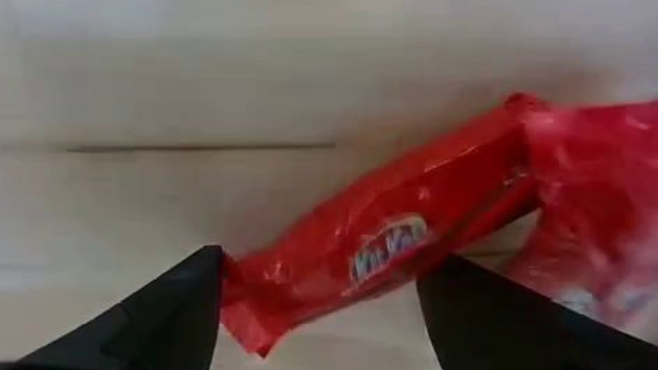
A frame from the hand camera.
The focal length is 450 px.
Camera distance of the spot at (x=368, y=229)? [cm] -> 9.6 cm
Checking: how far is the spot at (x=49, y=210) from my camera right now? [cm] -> 10.7 cm
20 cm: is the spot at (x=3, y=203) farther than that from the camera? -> No
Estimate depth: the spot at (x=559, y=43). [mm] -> 102 mm
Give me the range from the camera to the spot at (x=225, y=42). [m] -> 0.092 m
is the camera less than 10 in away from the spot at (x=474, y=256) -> Yes
